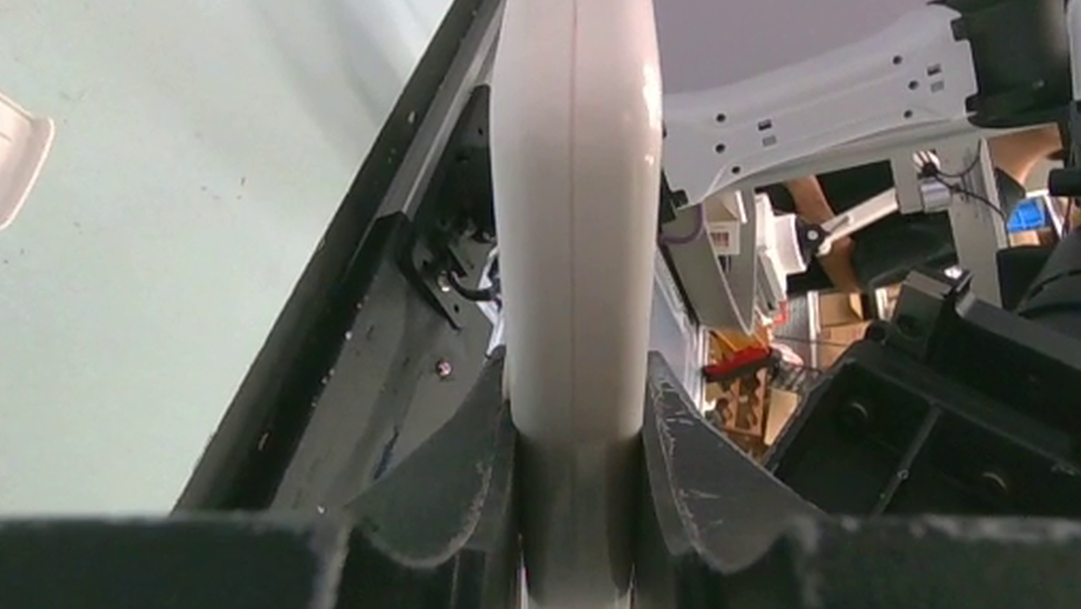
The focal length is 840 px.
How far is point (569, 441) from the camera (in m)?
0.104
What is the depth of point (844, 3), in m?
0.773
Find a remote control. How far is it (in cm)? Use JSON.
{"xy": [577, 212], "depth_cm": 8.7}
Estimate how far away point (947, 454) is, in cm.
17.1
